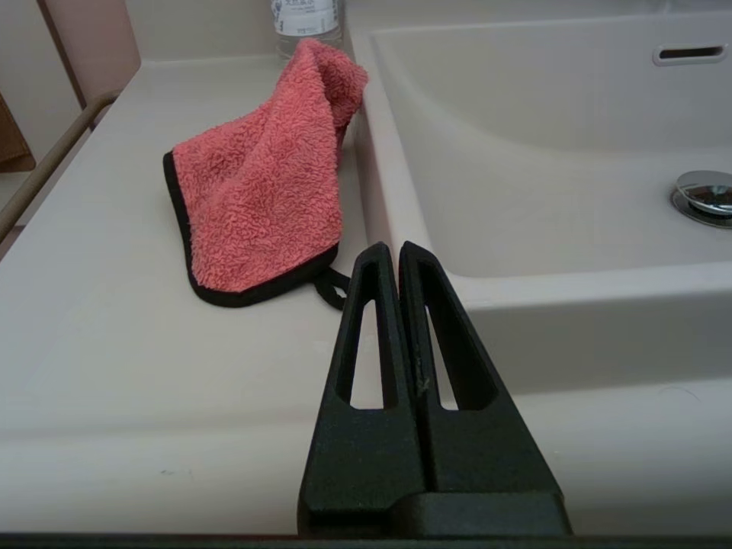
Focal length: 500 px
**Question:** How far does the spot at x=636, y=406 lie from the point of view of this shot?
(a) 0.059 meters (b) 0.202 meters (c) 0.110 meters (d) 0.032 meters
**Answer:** b

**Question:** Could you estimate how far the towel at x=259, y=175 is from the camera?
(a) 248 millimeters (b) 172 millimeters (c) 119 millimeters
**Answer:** a

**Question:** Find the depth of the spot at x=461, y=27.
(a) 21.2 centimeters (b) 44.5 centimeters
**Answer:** b

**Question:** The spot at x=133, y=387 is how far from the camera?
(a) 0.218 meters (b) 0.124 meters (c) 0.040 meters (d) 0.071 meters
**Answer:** a

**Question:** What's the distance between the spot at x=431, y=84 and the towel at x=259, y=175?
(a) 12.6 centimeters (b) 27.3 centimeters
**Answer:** b

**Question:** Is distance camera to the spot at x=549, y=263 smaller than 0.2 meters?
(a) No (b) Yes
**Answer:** a

